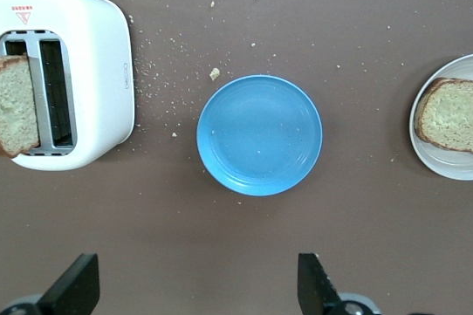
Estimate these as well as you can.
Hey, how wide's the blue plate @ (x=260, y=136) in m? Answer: 0.199 meters.
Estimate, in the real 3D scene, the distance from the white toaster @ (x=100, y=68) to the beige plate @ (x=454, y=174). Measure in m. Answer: 0.563 meters.
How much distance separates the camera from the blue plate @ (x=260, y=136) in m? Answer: 0.555 meters.
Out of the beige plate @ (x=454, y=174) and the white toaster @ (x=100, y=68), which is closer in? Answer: The white toaster.
